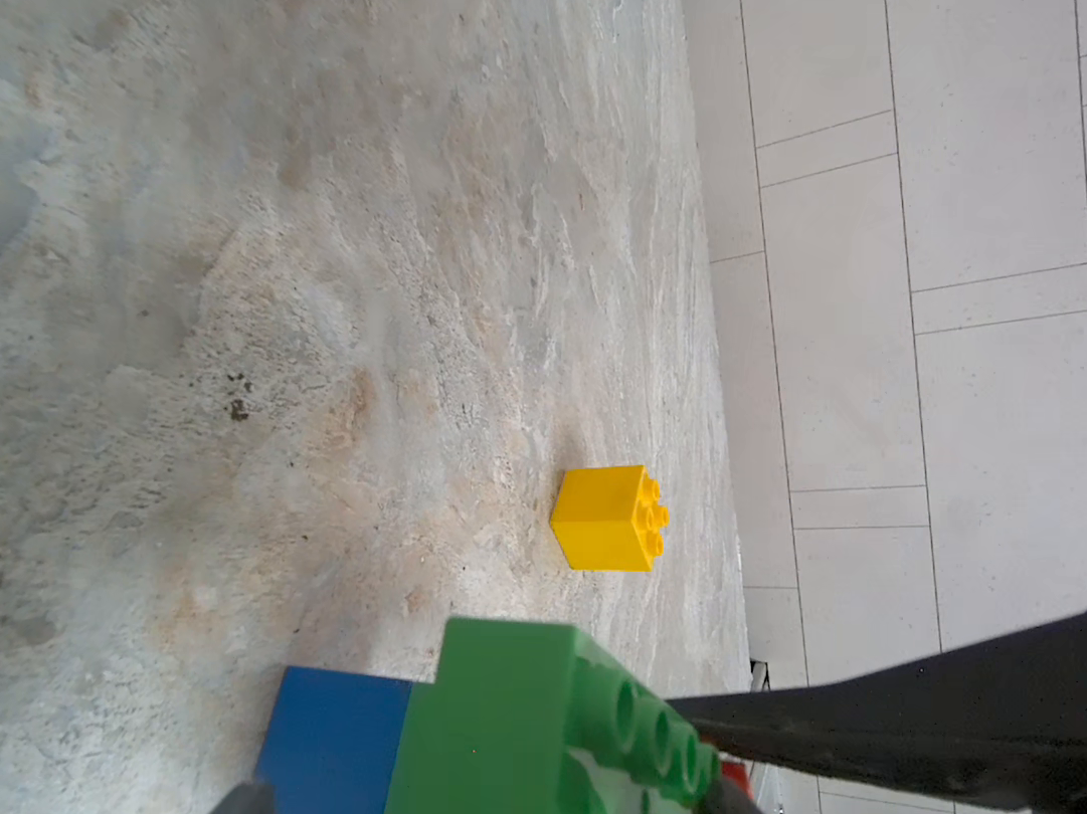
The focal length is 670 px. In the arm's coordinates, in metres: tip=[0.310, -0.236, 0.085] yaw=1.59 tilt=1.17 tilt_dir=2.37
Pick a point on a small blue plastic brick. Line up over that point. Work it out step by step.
Small blue plastic brick: at (336, 760)
Spot straight below the gripper: (484, 803)
Offset right in the picture ≈ 0.024 m, after correcting for the viewing angle (in raw pixels, the point is left of the landing spot)
Offset up in the picture ≈ -0.003 m
Picture right, in the arm's axes = (cos(yaw), sin(yaw)) = (cos(1.59), sin(1.59)) = (-0.019, 1.000)
Picture up, in the arm's axes = (-sin(yaw), cos(yaw)) = (-1.000, -0.019)
Move = offset right × picture right + offset up × picture up = 0.024 × (-0.019, 1.000) + (-0.003) × (-1.000, -0.019) = (0.003, 0.024) m
Goal = tip + move = (0.310, -0.236) + (0.003, 0.024) = (0.313, -0.212) m
Length of the move = √(0.003² + 0.024²) = 0.024 m
Lined up already (within 0.02 m)? 0.024 ≥ 0.02, so no
